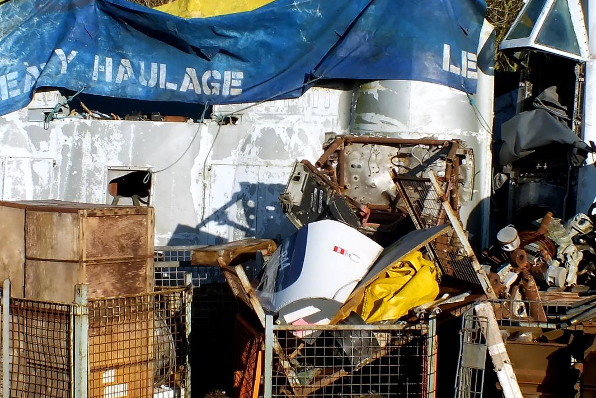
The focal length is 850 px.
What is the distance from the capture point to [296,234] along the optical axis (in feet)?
23.2

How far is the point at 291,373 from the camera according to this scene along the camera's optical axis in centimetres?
623

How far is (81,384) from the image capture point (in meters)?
6.49

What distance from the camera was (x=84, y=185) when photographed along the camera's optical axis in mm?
9544

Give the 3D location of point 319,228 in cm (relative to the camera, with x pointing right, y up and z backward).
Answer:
(17, -23, -683)

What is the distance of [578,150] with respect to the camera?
10.2 meters

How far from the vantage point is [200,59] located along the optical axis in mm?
9677

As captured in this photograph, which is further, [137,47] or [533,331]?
[137,47]

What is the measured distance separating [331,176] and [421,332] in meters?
3.06

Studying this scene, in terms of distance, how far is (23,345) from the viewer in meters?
6.80

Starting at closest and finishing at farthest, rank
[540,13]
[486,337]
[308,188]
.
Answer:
[486,337] → [308,188] → [540,13]

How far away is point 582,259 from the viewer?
8927 millimetres

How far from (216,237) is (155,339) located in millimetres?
2835

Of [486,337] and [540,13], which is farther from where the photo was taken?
[540,13]

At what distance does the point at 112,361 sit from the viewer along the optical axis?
6796 millimetres

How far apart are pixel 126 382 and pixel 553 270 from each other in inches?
161

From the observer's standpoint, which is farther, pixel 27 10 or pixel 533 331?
pixel 27 10

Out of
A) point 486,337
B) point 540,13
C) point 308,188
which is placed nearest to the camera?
point 486,337

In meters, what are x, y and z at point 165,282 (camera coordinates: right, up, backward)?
(-1.30, -0.82, -8.43)

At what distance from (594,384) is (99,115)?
601 centimetres

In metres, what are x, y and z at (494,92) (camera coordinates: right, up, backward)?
(2.88, 1.56, -12.51)

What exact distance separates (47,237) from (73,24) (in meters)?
3.44

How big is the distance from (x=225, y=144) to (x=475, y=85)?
3046 millimetres
